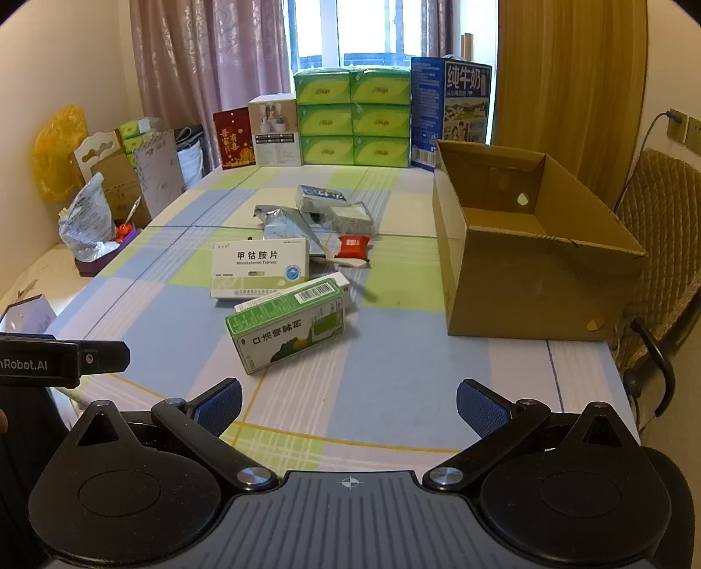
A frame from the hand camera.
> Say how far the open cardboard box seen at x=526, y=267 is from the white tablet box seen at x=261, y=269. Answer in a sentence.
The actual distance between the open cardboard box seen at x=526, y=267 and the white tablet box seen at x=261, y=269 is close to 28.7 cm.
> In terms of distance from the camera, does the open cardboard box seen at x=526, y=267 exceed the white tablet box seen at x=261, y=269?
no
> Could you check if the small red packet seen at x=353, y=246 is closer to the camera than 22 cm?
no
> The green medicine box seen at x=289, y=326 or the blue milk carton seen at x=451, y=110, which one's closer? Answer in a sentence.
In the depth comparison of the blue milk carton seen at x=451, y=110 and the green medicine box seen at x=289, y=326, the closer one is the green medicine box.
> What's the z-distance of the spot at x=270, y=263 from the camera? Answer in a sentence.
The spot at x=270, y=263 has a depth from the camera of 37.6 cm.
